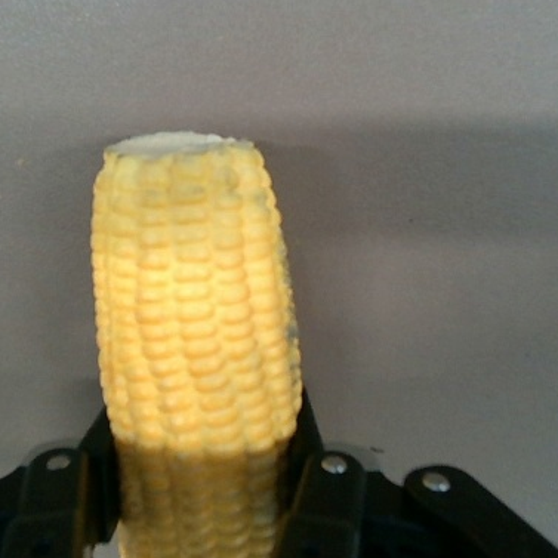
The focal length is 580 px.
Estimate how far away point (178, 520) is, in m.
0.124
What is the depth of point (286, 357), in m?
0.126
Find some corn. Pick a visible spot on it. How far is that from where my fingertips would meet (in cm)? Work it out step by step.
Where the fingertips would meet: at (214, 418), depth ≈ 16.4 cm
Corn: at (197, 333), depth ≈ 11.8 cm
Forward = object depth - fingertip depth = 11.8 - 16.4 = -4.6 cm
Right of the fingertips ≈ 0.0 cm
Down from the fingertips ≈ -3.4 cm
Total distance = sqrt(forward^2 + right^2 + down^2) = sqrt((-4.6)^2 + 0.0^2 + (-3.4)^2) = 5.7 cm
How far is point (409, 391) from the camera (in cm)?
15.9
